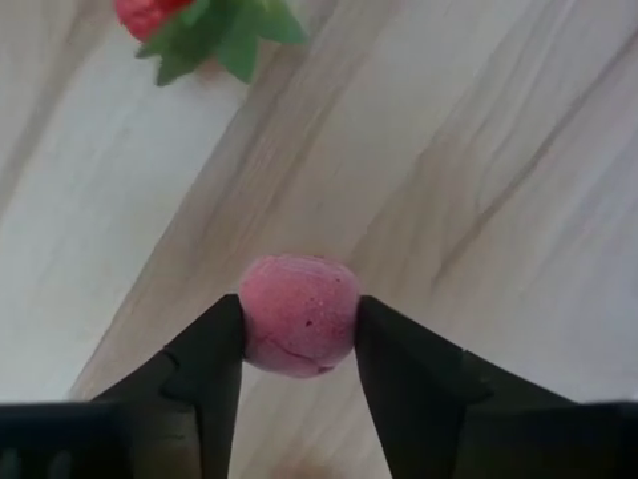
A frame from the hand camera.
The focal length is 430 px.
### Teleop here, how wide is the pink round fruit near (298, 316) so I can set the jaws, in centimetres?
3 centimetres.

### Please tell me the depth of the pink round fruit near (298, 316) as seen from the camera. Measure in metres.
0.10 metres.

